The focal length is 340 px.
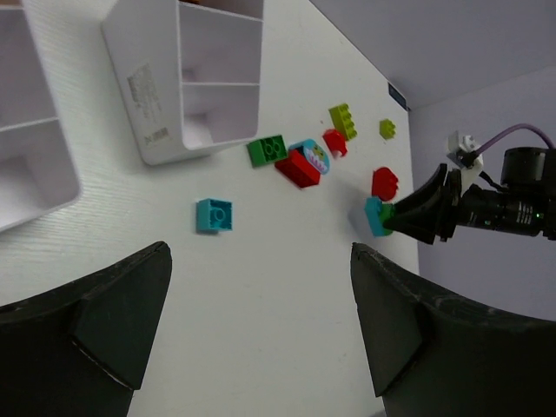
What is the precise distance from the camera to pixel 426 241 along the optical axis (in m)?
0.524

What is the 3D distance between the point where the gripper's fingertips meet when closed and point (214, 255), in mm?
236

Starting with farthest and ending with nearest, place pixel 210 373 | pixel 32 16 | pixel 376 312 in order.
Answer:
pixel 210 373, pixel 32 16, pixel 376 312

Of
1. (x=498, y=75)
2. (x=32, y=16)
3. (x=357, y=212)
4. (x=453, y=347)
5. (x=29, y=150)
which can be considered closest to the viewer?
(x=453, y=347)

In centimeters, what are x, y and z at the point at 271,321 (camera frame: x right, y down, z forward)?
(0.0, 13.8, 42.6)

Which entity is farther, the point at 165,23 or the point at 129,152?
the point at 129,152

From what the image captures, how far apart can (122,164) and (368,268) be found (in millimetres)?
266

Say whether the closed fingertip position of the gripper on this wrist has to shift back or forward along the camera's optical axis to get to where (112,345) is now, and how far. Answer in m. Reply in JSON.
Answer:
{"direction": "back", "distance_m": 0.053}

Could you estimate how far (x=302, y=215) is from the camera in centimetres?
50.0

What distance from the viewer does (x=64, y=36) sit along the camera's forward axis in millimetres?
290

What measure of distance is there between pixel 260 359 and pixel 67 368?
0.359m

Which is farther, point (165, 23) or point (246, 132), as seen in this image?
point (246, 132)

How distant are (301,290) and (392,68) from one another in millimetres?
576

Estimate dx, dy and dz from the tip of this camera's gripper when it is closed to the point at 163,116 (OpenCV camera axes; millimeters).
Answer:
(-85, -96, 136)

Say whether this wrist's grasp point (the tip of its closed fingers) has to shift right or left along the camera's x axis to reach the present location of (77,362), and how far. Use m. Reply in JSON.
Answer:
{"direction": "left", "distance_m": 0.040}

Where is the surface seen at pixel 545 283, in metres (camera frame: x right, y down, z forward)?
(0.554, 0.145, 0.682)

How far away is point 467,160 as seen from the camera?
0.443 metres

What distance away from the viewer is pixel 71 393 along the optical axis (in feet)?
0.257

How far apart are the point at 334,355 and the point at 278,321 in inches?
5.47

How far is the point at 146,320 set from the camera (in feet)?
0.397

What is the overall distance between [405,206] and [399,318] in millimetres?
495

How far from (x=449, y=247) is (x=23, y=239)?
832 mm

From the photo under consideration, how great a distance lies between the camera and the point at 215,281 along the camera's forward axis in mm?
372

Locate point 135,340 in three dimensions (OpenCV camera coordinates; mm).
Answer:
(-45, 43, 112)

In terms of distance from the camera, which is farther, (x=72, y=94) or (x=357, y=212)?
(x=357, y=212)

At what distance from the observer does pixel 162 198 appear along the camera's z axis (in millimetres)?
339

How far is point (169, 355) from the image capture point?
0.323 metres
